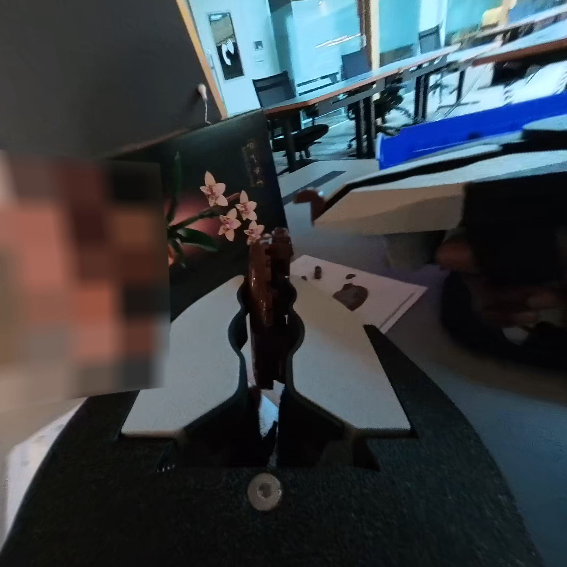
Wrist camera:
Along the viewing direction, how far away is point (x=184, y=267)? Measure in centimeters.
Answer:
30.8
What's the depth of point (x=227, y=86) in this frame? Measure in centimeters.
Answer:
466.9
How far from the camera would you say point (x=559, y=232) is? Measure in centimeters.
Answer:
10.4
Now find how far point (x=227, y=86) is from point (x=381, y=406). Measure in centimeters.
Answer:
570.3
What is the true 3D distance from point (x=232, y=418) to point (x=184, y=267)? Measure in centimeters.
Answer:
26.4
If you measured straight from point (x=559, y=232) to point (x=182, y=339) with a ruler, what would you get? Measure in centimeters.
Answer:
13.2
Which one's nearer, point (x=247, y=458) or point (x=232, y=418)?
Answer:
point (x=232, y=418)
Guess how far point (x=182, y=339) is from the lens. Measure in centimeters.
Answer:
8.7
